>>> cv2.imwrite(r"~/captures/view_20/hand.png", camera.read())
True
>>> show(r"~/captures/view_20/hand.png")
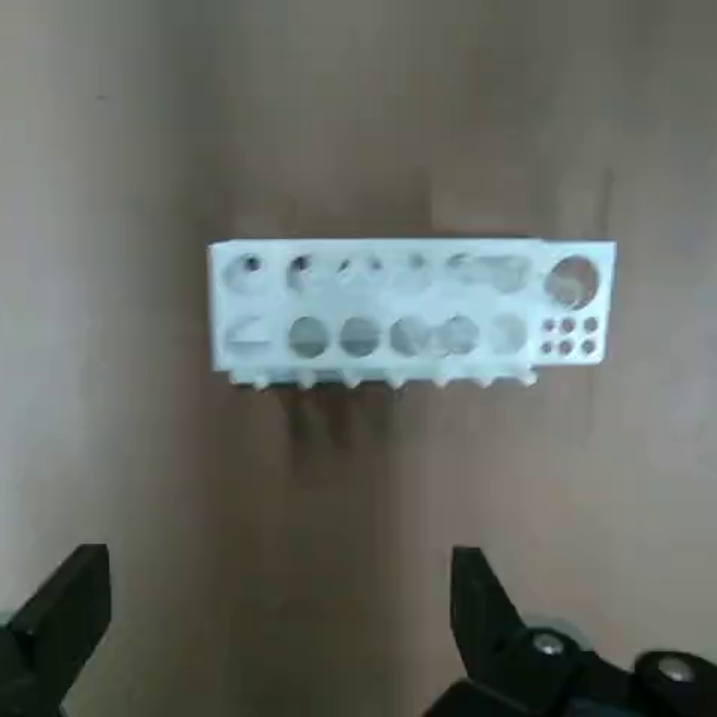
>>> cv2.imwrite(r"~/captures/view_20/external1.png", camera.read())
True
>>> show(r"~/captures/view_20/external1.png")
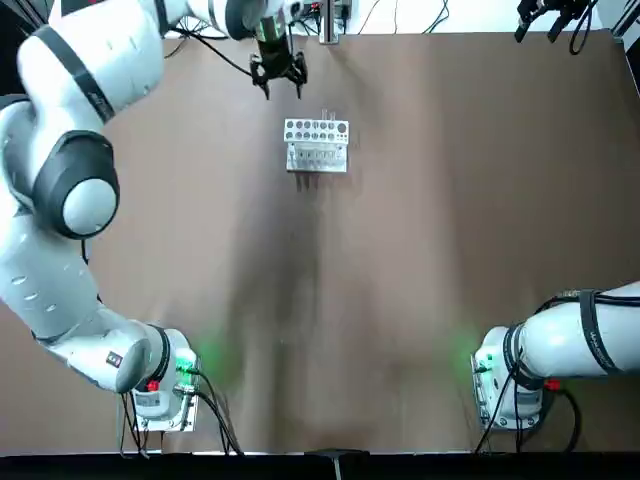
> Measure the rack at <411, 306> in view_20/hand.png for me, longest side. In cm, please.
It's about 22.2 cm long.
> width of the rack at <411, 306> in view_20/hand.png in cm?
Around 7.9 cm across.
